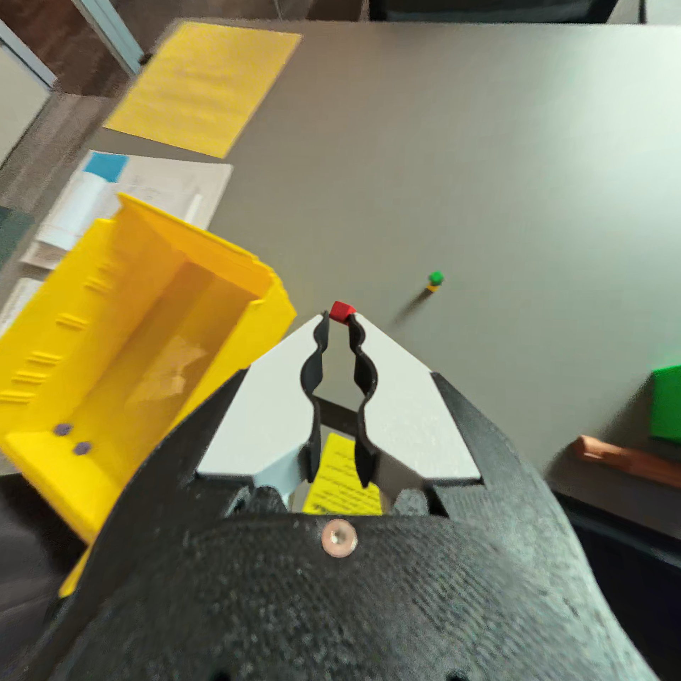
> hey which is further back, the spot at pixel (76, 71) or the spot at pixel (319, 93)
the spot at pixel (76, 71)
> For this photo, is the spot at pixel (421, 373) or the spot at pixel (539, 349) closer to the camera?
the spot at pixel (421, 373)
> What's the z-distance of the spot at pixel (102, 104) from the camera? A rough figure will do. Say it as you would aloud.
sixty-nine inches
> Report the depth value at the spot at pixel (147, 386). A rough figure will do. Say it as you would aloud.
fourteen inches
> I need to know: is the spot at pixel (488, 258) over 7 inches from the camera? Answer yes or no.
yes
